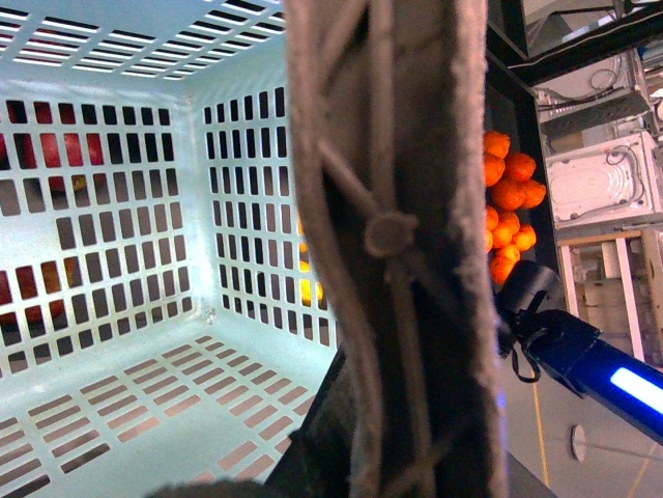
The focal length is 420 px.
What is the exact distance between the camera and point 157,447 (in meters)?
0.242

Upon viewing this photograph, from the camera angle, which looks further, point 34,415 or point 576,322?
point 576,322

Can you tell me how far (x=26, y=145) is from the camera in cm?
25.7

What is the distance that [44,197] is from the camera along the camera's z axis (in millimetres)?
263

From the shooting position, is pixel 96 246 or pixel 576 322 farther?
pixel 576 322

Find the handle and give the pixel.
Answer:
[393, 208]

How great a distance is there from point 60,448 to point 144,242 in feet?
0.483

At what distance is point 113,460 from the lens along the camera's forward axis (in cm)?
23.2

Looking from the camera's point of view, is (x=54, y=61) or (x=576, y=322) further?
(x=576, y=322)

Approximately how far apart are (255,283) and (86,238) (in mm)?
124

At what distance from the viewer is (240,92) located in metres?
0.289

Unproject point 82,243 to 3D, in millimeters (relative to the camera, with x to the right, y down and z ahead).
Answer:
(-172, -8, 284)

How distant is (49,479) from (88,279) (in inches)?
4.95

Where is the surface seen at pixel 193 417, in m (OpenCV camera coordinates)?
(-0.089, 0.105, 0.265)

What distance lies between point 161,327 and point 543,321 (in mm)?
383

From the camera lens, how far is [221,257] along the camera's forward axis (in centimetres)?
35.2

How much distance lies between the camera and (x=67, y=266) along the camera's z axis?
0.281 m

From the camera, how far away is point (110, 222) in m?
0.297
